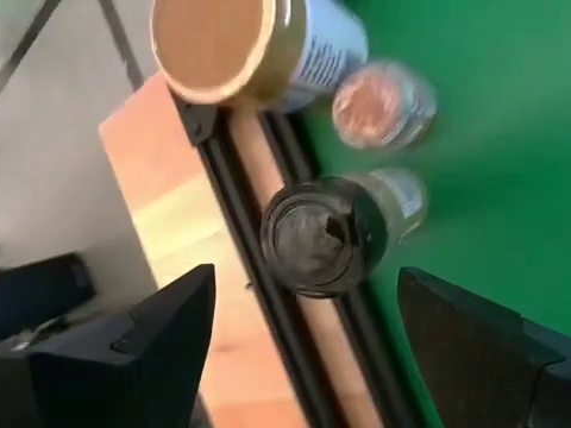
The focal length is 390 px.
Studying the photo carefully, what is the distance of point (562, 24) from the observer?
18.1cm

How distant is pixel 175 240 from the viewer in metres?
0.327

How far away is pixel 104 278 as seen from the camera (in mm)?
1839

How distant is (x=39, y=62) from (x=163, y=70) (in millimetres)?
2205

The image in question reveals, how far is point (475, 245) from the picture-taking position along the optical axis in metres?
0.213

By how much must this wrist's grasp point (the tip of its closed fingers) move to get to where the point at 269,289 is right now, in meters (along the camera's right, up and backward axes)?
(-0.015, -0.032, -0.158)

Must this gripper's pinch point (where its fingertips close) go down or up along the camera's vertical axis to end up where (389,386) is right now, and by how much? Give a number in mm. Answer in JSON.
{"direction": "down", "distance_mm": 85}

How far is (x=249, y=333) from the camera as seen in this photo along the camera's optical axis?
0.981 feet

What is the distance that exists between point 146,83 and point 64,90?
181.9 centimetres

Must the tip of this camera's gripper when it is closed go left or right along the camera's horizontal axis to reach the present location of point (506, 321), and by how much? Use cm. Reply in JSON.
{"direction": "right", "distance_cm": 3.8}

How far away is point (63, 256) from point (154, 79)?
1862mm

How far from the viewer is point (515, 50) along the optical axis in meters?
0.190

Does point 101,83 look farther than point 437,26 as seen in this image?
Yes

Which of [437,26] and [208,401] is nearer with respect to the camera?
[437,26]

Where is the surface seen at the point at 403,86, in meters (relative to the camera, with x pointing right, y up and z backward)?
(0.051, 0.055, -0.170)

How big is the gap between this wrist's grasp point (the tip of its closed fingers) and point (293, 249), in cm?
3.1

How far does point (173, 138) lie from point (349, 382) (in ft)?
0.742

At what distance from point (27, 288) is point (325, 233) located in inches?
74.26

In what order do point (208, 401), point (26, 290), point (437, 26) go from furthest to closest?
point (26, 290) → point (208, 401) → point (437, 26)

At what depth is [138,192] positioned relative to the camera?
1.125 ft

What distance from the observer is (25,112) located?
2.001 m

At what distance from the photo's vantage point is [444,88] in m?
0.208

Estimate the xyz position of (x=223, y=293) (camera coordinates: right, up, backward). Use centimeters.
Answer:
(-5.0, -6.4, -30.7)

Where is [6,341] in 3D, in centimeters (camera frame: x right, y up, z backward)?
(-113.2, -52.0, -147.7)

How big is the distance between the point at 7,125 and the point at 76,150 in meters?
0.707

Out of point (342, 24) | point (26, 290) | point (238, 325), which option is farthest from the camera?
point (26, 290)

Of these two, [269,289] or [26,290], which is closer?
[269,289]
